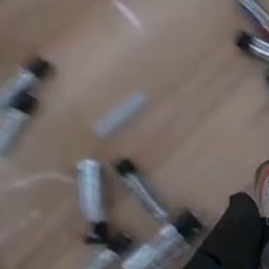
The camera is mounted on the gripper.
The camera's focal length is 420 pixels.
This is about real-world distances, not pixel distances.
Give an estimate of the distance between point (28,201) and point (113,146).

6.4 centimeters

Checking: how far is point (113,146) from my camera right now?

27.1 centimeters

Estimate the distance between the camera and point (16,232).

28.0 centimeters

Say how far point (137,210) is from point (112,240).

2.2 centimeters

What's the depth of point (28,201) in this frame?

28.2 centimeters

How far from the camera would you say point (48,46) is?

29.7 centimeters

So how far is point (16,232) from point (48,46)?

12.1 centimeters

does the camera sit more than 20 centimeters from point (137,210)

yes

